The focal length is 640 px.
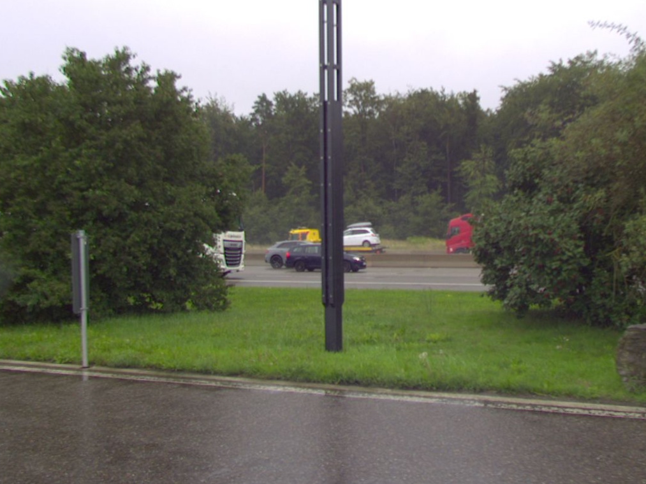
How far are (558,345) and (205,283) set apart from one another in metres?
8.01

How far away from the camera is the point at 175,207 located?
40.9 ft

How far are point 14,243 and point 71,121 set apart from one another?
8.12 feet

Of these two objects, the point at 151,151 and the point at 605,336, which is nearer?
the point at 605,336

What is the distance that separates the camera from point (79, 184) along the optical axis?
12.0m

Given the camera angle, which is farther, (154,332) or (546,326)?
(154,332)

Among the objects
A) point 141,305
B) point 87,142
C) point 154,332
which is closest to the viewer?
point 154,332

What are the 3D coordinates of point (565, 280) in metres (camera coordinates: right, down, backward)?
(3.30, 0.51, -8.42)

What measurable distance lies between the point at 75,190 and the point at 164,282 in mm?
2586

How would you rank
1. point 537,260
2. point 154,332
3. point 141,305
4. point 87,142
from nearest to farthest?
point 537,260
point 154,332
point 87,142
point 141,305

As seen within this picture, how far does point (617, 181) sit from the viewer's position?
9.50m

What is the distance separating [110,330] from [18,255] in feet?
7.81

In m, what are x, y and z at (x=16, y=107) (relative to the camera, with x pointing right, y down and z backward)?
(-5.48, -2.34, -11.88)

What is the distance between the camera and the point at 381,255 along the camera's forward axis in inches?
1666

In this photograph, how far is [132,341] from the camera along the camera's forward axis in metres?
9.33

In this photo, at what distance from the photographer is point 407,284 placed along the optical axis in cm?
2373

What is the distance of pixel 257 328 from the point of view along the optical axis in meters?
10.9

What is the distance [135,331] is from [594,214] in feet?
25.4

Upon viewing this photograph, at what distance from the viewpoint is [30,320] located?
1252cm

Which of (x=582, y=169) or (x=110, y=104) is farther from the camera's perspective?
(x=110, y=104)

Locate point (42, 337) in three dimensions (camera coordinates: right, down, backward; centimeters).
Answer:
(-422, 141, -995)

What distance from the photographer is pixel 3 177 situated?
11713mm

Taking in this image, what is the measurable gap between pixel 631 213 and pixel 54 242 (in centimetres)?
985
